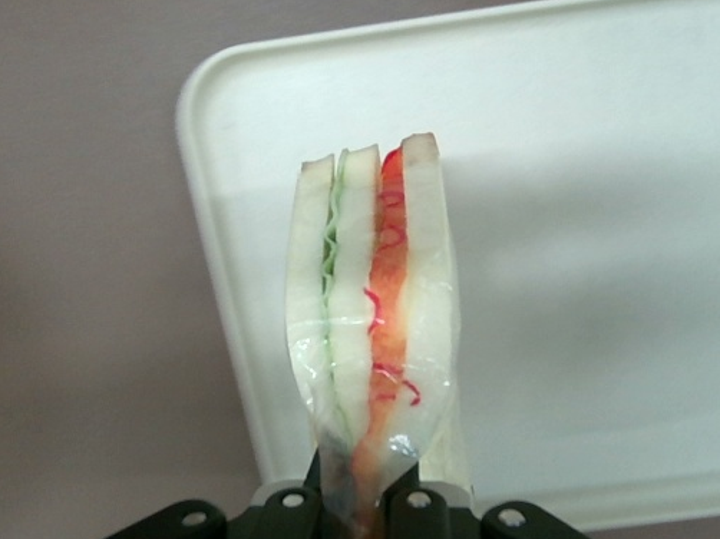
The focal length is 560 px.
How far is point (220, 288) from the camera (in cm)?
27.2
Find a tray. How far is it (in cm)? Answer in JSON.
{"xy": [654, 145], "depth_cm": 25.3}
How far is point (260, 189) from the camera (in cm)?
25.8
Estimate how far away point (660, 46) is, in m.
0.241
